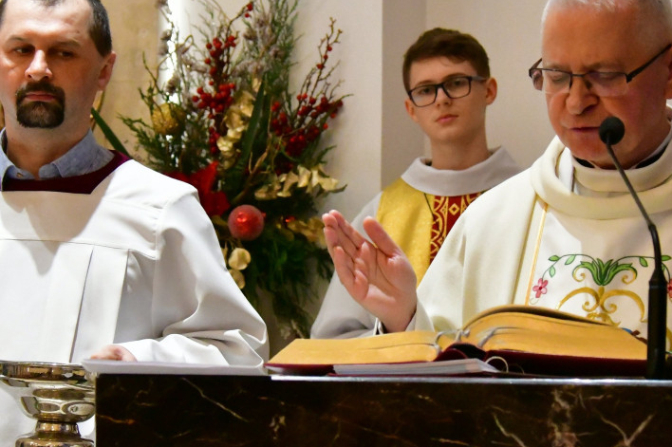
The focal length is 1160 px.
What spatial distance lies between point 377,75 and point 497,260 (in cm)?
192

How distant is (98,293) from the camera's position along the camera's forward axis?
2882 mm

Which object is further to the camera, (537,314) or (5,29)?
(5,29)

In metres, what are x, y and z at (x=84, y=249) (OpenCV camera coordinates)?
(-0.63, 0.06, 2.92)

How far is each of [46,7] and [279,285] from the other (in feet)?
5.41

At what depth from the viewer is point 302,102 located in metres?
4.51

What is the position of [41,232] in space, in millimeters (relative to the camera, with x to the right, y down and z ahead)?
(-748, 22, 2951)

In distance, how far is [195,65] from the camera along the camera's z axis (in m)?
4.55

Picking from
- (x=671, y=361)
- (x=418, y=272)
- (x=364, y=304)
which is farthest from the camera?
(x=418, y=272)

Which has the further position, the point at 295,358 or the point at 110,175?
the point at 110,175

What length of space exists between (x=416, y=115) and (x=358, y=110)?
1.41 feet

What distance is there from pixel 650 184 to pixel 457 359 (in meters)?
1.21

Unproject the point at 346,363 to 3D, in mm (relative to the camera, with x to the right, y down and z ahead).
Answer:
(15, 193, 1584)

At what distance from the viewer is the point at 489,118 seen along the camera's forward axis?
15.8 ft

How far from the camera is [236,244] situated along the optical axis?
4268 millimetres

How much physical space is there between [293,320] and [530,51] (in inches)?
58.8

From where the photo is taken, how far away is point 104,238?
2935 millimetres

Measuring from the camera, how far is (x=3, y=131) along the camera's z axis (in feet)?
10.2

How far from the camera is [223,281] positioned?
2.94 m

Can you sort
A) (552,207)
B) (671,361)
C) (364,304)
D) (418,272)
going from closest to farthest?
(671,361), (364,304), (552,207), (418,272)

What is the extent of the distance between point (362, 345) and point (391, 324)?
0.58 meters

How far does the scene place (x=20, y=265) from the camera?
2.92 m
